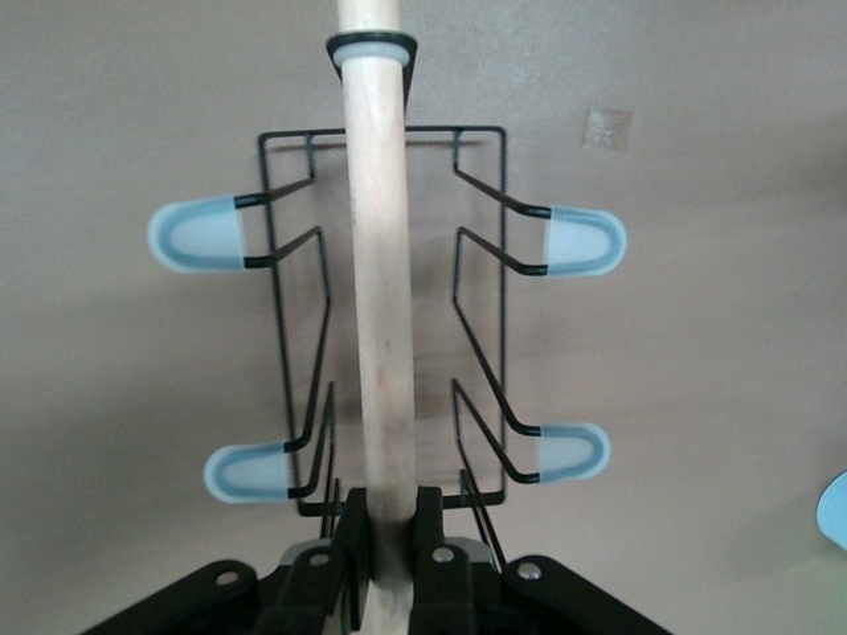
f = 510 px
Toward the holder seen at (373,53), the pale-tipped pegs must move in the image in this vertical direction: up.
In order to be centred horizontally, the pale-tipped pegs would have to be shifted to the right.
For the holder seen at (373,53) to get to the pale-tipped pegs, it must be dragged across the image to the left.
